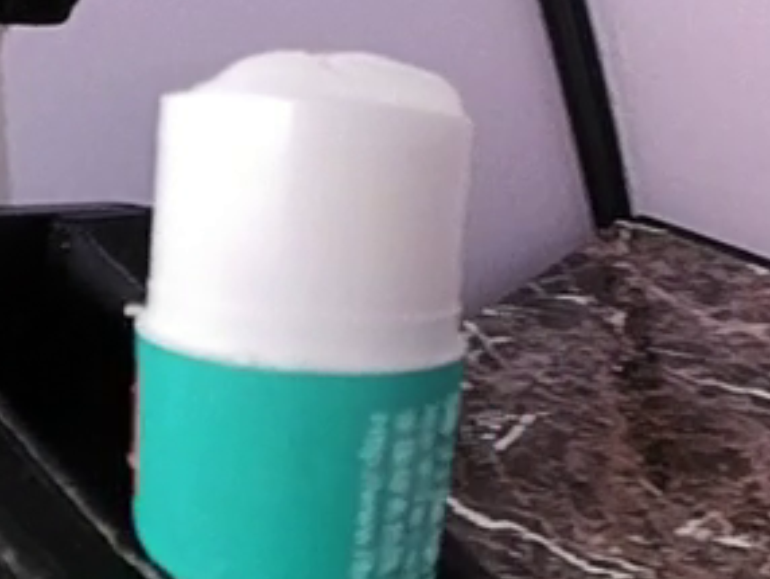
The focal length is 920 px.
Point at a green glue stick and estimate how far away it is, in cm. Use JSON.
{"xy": [302, 351], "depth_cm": 5.4}
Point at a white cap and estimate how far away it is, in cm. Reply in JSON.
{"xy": [313, 173], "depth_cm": 5.3}
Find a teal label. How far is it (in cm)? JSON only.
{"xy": [289, 486], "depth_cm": 5.5}
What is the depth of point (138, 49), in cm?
56.7
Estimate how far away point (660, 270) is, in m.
0.67
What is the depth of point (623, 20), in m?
0.66
